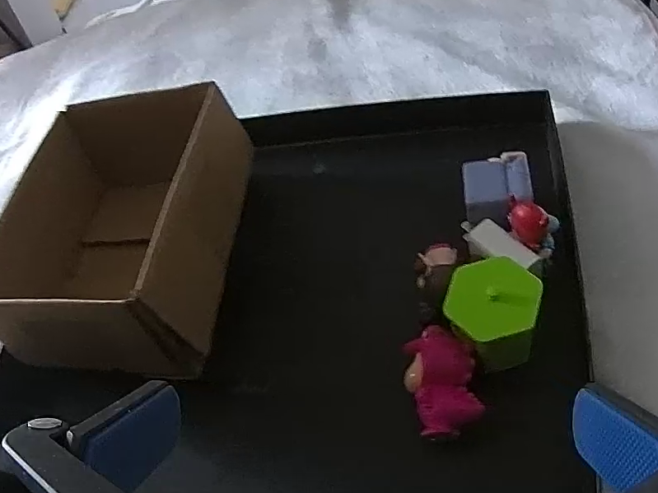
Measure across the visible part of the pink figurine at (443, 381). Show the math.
True size ≈ 3.6 cm
Edges: (407, 389), (472, 375)
Size in the image = √((472 - 407)² + (389 - 375)²) = 66 px
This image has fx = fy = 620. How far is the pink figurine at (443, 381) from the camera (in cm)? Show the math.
Depth = focal length × true size / size in the image = 620 × 3.6 / 66 = 33.8 cm
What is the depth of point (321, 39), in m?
0.634
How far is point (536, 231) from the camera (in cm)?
34.6
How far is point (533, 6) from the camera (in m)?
0.582
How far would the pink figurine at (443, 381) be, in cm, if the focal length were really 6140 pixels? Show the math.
Depth = focal length × true size / size in the image = 6140 × 3.6 / 66 = 334.9 cm
